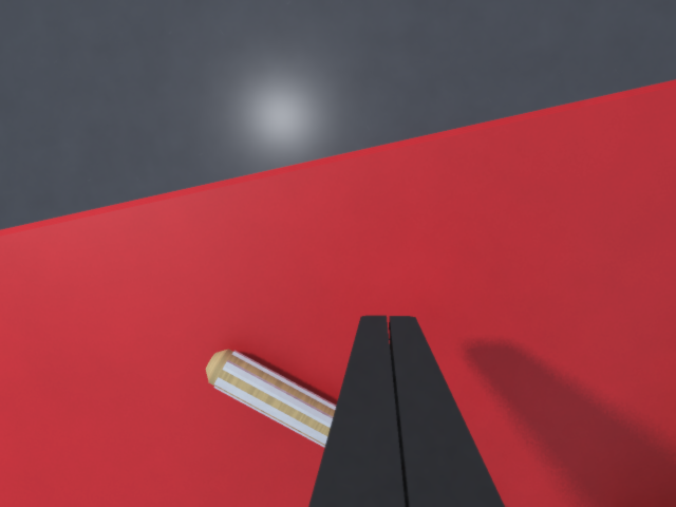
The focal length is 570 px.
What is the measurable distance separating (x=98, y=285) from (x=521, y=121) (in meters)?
0.144

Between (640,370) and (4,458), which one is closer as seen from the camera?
(640,370)

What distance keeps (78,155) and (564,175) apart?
3.609 feet

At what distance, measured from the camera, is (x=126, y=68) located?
106.9 cm

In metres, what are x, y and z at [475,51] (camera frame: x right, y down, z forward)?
(0.245, -0.359, 1.006)

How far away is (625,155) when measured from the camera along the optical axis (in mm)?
168

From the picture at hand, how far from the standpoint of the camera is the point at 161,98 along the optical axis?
107.1 centimetres

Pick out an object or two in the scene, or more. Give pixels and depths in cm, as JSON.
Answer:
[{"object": "screwdriver", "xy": [271, 394], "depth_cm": 17.7}]

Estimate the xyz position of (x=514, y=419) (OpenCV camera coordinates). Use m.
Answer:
(0.058, 0.054, 0.184)

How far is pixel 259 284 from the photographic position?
18.5 centimetres

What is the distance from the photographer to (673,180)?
6.61 inches

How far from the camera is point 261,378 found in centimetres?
17.9

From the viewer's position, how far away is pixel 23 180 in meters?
1.120

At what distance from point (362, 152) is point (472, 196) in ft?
0.120

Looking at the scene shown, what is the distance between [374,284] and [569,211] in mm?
64

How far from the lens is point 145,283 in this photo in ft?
0.618
